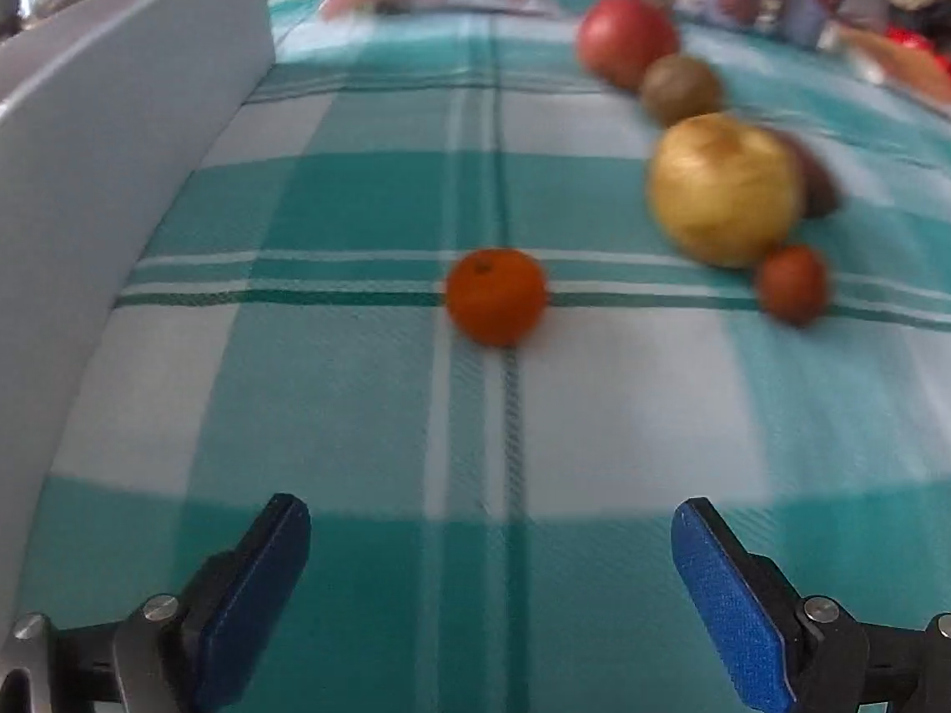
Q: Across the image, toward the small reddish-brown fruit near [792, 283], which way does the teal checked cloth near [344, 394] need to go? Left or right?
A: right
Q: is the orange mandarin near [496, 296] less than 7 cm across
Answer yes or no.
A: yes
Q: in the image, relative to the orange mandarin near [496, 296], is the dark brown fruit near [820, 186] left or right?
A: right
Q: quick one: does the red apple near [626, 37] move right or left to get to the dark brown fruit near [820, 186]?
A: right
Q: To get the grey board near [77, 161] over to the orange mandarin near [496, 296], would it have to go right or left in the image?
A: right
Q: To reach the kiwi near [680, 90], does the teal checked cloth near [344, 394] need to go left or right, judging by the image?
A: right
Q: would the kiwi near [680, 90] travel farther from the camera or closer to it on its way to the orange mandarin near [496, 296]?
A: closer
